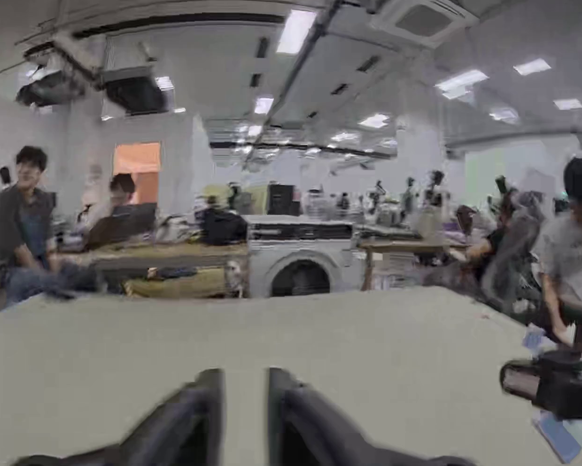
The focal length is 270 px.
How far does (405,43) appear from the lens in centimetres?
557.5

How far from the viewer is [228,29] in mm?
5135

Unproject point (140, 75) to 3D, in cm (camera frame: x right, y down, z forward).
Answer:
(-261.3, -302.0, 388.6)

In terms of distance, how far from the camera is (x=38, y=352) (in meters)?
0.437

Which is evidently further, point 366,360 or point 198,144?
point 198,144

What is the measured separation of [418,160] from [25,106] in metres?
8.749

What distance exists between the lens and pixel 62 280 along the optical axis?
3.304 feet

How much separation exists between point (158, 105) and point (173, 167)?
59.41 inches

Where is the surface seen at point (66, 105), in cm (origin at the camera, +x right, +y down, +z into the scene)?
(-475.7, -302.9, 404.5)

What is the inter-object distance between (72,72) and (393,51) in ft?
25.665

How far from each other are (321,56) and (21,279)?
815.8 cm

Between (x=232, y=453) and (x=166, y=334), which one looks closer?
(x=232, y=453)

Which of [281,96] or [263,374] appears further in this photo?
[281,96]

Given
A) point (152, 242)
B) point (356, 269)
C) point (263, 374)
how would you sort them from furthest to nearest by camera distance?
point (356, 269)
point (152, 242)
point (263, 374)

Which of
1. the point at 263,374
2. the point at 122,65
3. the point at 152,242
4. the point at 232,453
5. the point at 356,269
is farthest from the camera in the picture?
the point at 122,65

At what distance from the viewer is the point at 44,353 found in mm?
442

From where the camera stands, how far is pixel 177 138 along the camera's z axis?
5.572 metres

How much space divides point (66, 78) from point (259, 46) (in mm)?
4794

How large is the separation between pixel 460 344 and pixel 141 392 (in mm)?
865

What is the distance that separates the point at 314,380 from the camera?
539 millimetres

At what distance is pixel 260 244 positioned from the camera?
53.24 inches

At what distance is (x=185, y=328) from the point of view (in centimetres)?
74.0

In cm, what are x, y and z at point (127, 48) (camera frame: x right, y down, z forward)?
(-380.2, -481.6, 485.2)
